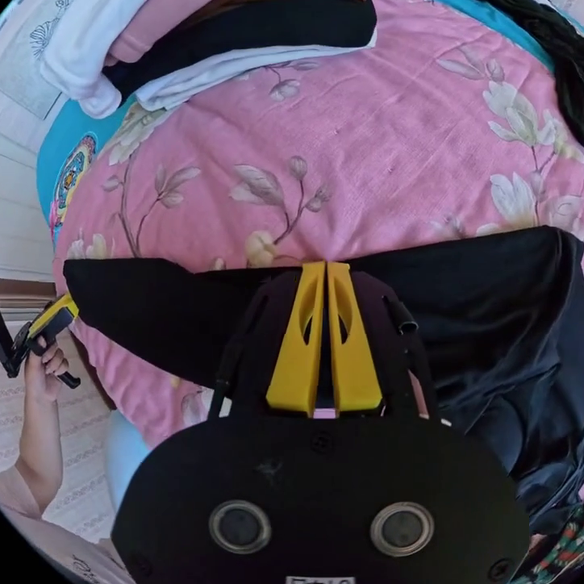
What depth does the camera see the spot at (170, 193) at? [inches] 7in
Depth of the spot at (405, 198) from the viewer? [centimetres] 14cm
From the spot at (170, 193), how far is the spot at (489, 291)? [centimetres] 28cm
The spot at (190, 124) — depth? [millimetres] 182mm
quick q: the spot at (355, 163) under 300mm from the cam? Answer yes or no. Yes
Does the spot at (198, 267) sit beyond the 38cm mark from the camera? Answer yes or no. No
